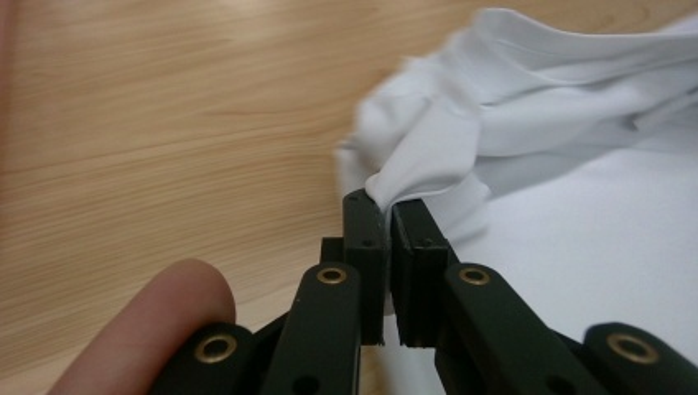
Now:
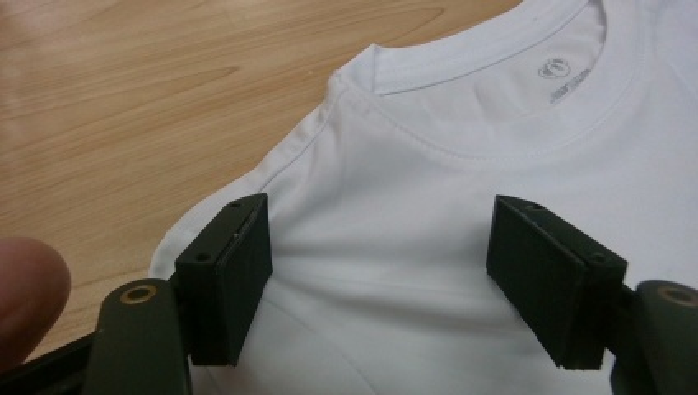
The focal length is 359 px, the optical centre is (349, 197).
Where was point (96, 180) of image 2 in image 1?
[131, 99]
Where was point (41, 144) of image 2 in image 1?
[94, 78]
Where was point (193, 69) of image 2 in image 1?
[198, 39]
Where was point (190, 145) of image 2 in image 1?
[195, 81]
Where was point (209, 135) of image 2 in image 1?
[208, 76]
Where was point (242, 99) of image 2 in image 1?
[232, 57]
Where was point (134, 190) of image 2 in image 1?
[156, 105]
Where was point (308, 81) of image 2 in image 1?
[277, 48]
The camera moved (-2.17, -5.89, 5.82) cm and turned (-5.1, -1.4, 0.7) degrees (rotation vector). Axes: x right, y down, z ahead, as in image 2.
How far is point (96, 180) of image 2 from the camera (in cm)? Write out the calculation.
In image 1: (131, 99)
Lens distortion: small
Corrected for the turn = (131, 99) rotated by (5.1, 1.4, -0.7) degrees = (135, 68)
Disparity in y = 68 − 180 = -112 px
Pixels from centre = 68 − 197 = -129 px
Depth = (focal length × move down − pixels from centre × move ahead) ÷ disparity = (359 × (-5.89) − (-129) × 5.82) ÷ (-112) = (-2114.51 − (-750.78)) ÷ (-112) = -1363.73 ÷ (-112) = 12.2 cm
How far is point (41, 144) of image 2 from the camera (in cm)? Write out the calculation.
In image 1: (94, 78)
Lens distortion: small
Corrected for the turn = (94, 78) rotated by (5.1, 1.4, -0.7) degrees = (97, 47)
Disparity in y = 47 − 144 = -97 px
Pixels from centre = 47 − 197 = -150 px
Depth = (focal length × move down − pixels from centre × move ahead) ÷ disparity = (359 × (-5.89) − (-150) × 5.82) ÷ (-97) = (-2114.51 − (-873)) ÷ (-97) = -1241.51 ÷ (-97) = 12.8 cm
